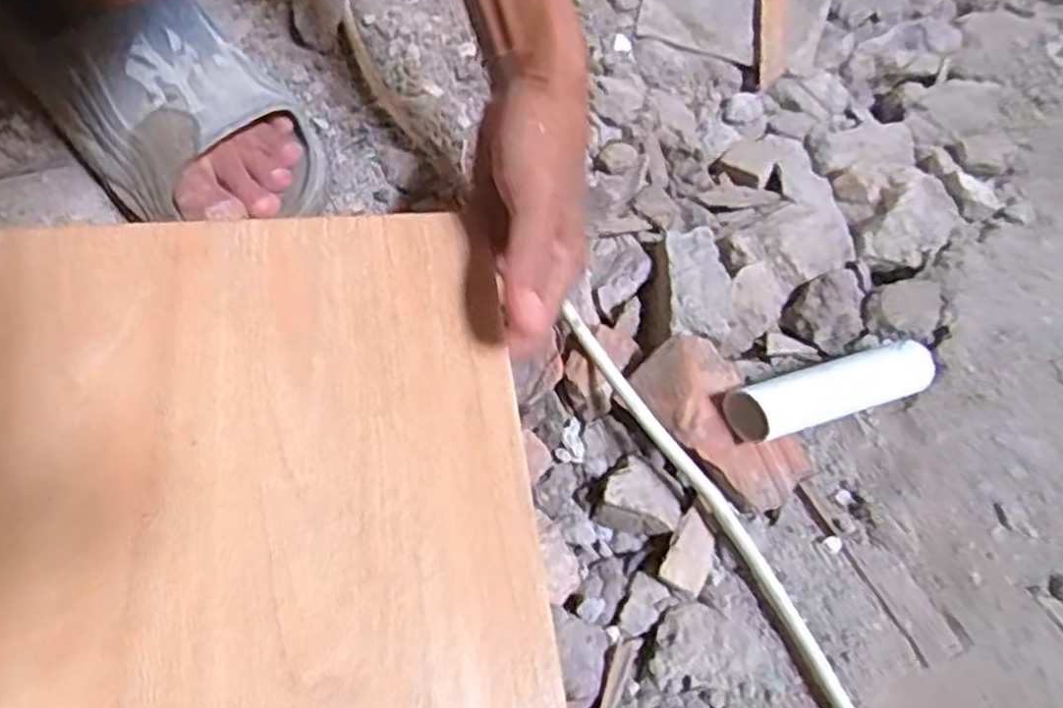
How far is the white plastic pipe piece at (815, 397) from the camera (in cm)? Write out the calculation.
Edges: (726, 423), (934, 359)
True size ≈ 12.1 cm
Apparent size = √((934 - 726)² + (423 - 359)²) = 218 px
Focal length ≈ 760 px
Depth = focal length × true size / apparent size = 760 × 12.1 / 218 = 42.2 cm
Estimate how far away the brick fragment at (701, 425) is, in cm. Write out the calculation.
Edges: (656, 348), (791, 495)
True size ≈ 11.3 cm
Apparent size = √((791 - 656)² + (495 - 348)²) = 200 px
Depth = focal length × true size / apparent size = 760 × 11.3 / 200 = 42.9 cm
